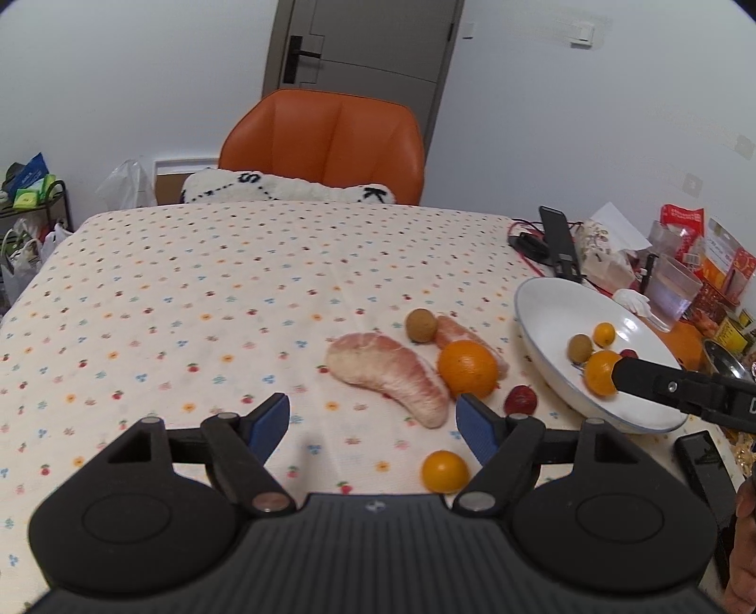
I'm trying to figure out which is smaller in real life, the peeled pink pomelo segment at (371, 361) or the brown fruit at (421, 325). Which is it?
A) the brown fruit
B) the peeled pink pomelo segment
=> A) the brown fruit
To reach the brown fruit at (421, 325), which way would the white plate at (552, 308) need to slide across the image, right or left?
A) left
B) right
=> A) left
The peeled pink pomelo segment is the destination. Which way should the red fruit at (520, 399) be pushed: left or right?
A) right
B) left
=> B) left
